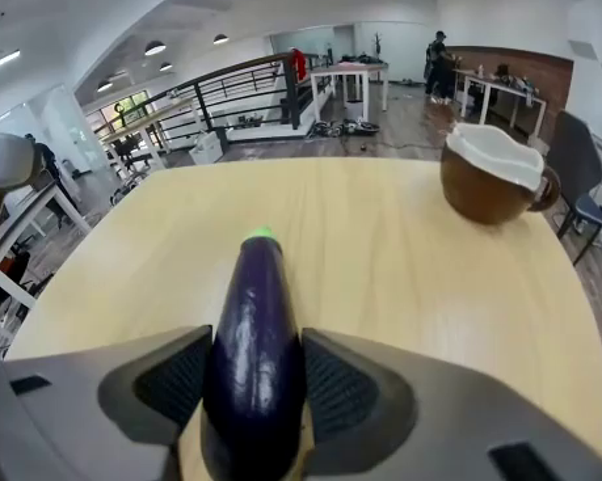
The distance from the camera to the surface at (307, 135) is 227.7 cm.
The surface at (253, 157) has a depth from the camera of 208.3 cm.
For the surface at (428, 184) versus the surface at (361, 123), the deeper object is the surface at (361, 123).
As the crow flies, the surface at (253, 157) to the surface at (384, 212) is 218.2 cm.
